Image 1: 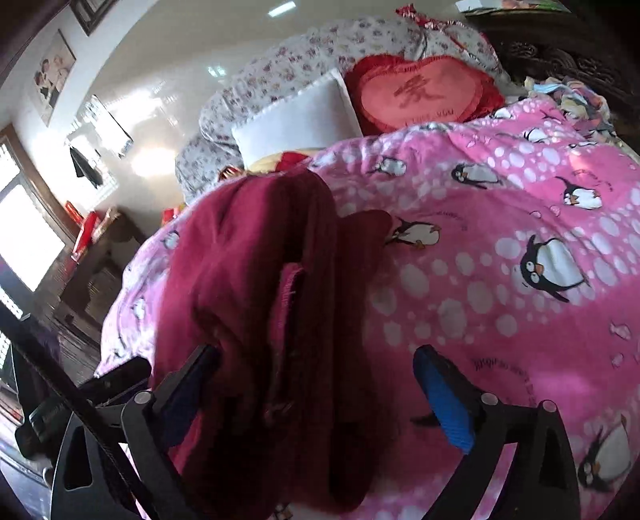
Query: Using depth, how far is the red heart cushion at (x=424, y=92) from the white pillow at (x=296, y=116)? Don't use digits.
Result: thirty-five centimetres
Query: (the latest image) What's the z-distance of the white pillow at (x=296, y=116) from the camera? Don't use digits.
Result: fifty-seven centimetres
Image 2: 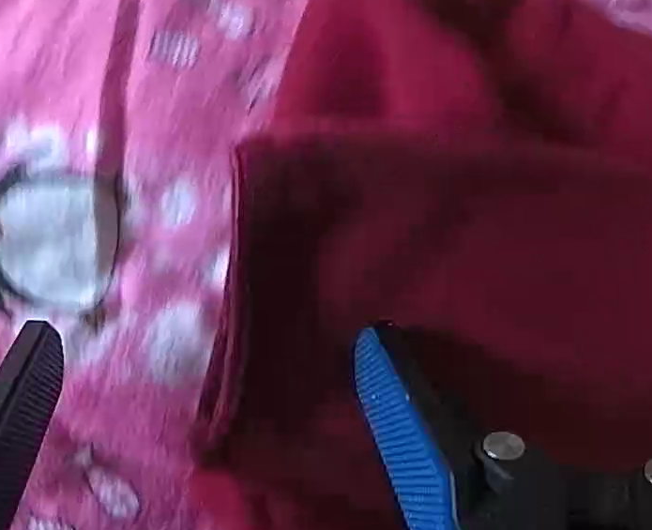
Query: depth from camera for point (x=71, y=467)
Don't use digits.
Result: thirteen centimetres
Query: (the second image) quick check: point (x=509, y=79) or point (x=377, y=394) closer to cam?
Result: point (x=377, y=394)
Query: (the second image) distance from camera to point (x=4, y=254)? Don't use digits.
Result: thirteen centimetres
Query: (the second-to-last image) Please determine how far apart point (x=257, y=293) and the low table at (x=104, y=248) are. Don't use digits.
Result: one hundred ninety-two centimetres
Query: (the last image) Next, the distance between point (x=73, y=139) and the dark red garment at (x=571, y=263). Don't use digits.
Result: thirteen centimetres
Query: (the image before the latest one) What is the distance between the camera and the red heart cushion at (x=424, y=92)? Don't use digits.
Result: forty-four centimetres
